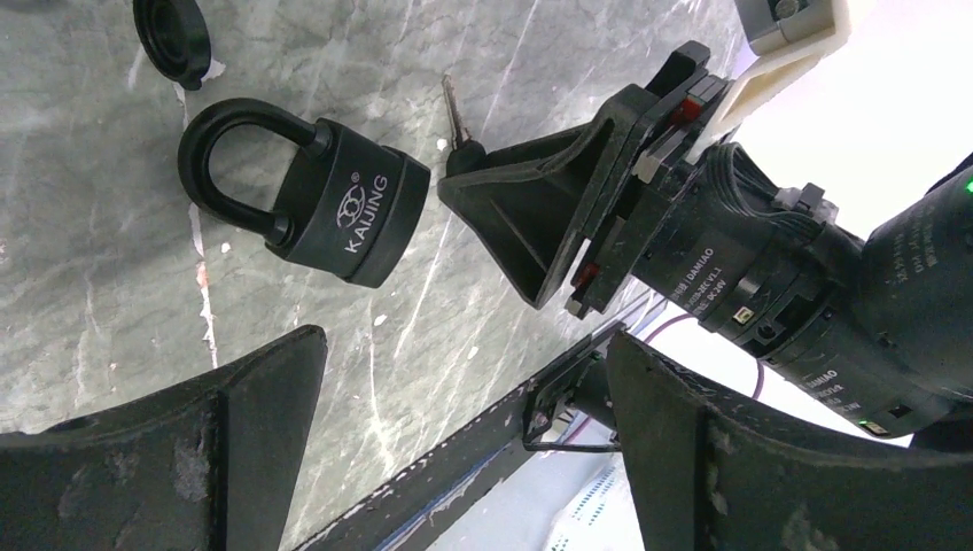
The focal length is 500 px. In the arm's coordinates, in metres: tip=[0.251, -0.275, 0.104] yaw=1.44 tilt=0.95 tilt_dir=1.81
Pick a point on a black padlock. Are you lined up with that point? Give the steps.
Black padlock: at (339, 223)
Spot straight below the gripper: (323, 261)
Error right in the picture ≈ 0.008 m
Error up in the picture ≈ 0.014 m
Picture right, in the arm's axes = (cos(yaw), sin(yaw)) = (cos(1.44), sin(1.44)) = (0.130, 0.991)
Picture up, in the arm's axes = (-sin(yaw), cos(yaw)) = (-0.991, 0.130)
Move = error right × picture right + error up × picture up = 0.008 × (0.130, 0.991) + 0.014 × (-0.991, 0.130) = (-0.013, 0.010) m
Target = tip + move = (0.251, -0.275) + (-0.013, 0.010) = (0.238, -0.265) m
Length of the move = √((-0.013)² + 0.010²) = 0.016 m
Lined up (within 0.02 m)? 0.016 < 0.02, so yes
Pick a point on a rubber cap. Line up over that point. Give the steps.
Rubber cap: at (170, 23)
Spot straight below the gripper: (323, 261)
Error right in the picture ≈ -0.029 m
Error up in the picture ≈ 0.083 m
Picture right, in the arm's axes = (cos(yaw), sin(yaw)) = (cos(1.44), sin(1.44)) = (0.130, 0.991)
Picture up, in the arm's axes = (-sin(yaw), cos(yaw)) = (-0.991, 0.130)
Move = error right × picture right + error up × picture up = -0.029 × (0.130, 0.991) + 0.083 × (-0.991, 0.130) = (-0.086, -0.018) m
Target = tip + move = (0.251, -0.275) + (-0.086, -0.018) = (0.165, -0.293) m
Length of the move = √((-0.086)² + (-0.018)²) = 0.088 m
Lined up before the move (within 0.02 m)? 0.088 ≥ 0.02, so no
